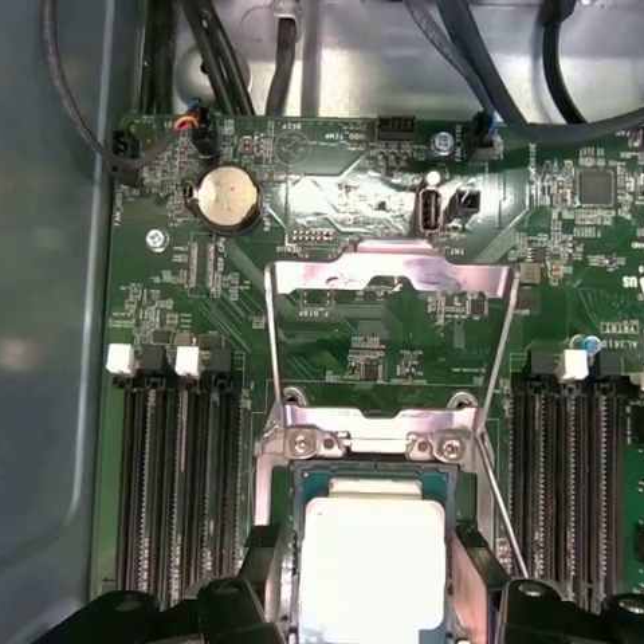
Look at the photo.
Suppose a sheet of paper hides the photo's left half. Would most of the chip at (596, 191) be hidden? no
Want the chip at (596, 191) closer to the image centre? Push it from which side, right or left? right
